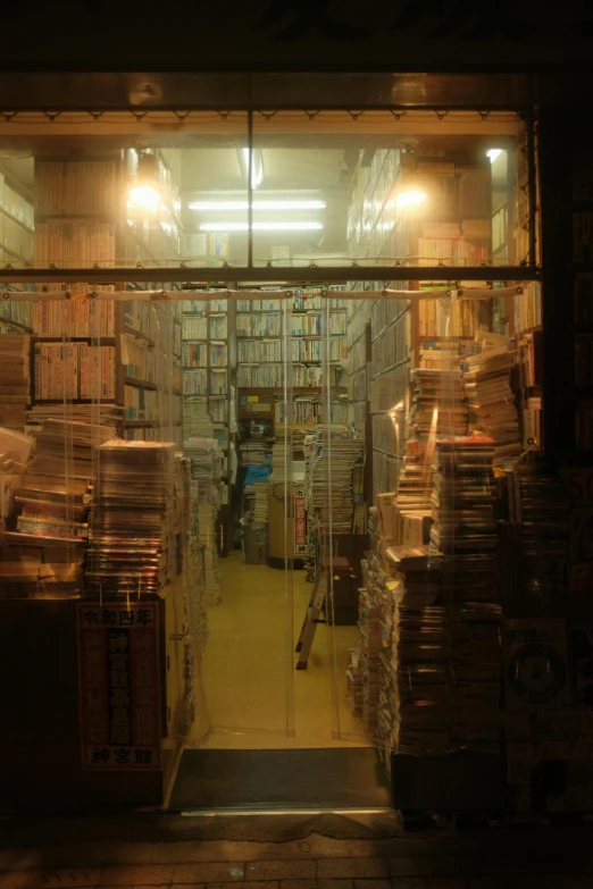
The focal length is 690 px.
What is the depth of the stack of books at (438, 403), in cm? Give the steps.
Edge pixels: (438, 369), (438, 439)
True size ≈ 34.6 cm
Size in the image = 439 − 369 = 70 px
Depth = focal length × true size ÷ size in the image = 690 × 34.6 ÷ 70 = 341.1 cm
